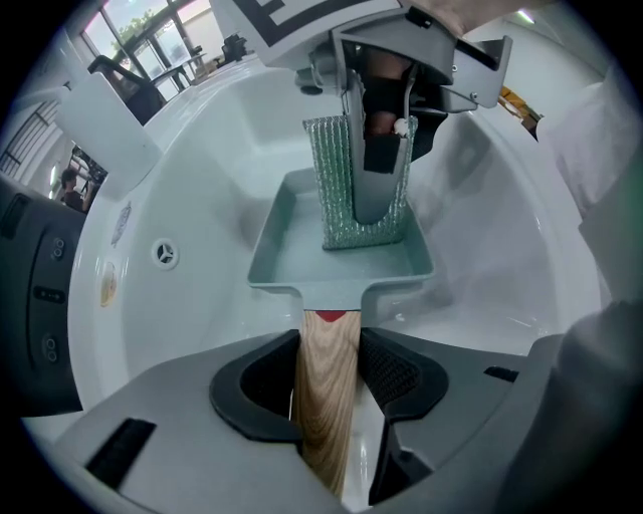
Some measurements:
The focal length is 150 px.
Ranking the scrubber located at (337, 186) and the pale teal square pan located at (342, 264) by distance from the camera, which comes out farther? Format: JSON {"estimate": "pale teal square pan"}
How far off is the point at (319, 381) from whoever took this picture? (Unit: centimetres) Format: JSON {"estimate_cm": 7.0}
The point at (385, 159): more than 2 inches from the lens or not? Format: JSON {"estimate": true}
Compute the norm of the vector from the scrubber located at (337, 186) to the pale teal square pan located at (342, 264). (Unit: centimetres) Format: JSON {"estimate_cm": 7.9}
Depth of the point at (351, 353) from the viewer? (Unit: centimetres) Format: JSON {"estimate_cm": 8.0}
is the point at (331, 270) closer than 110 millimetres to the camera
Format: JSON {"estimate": false}
